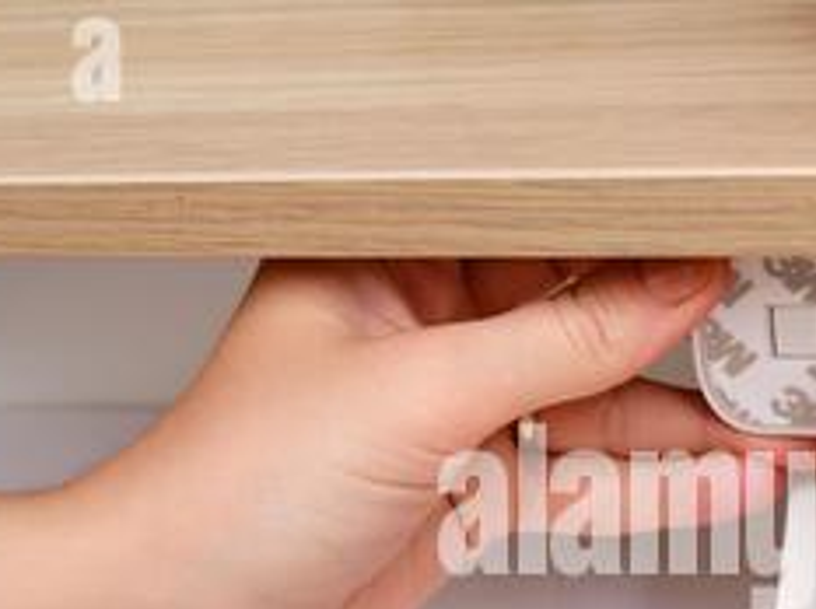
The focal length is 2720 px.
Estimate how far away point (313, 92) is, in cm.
51.1
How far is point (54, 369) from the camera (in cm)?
75.6
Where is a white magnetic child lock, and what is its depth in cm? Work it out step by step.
Position in the image: (782, 348)
Edge pixels: (772, 432), (793, 257)
Size in pixels = √((793 − 772)² + (432 − 257)²) = 176 px
Actual size ≈ 3.5 cm
Distance = focal length × actual size / size in pixels = 2720 × 3.5 / 176 = 54.1 cm
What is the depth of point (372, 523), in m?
0.562
